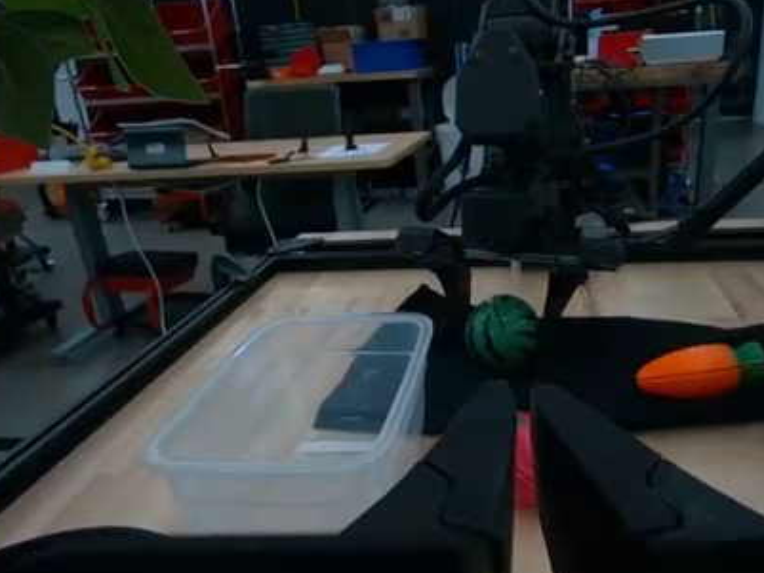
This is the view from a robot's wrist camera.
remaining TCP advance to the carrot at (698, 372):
0.310m
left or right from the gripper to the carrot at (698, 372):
Right
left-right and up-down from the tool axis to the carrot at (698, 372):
0.157m right, 0.139m down
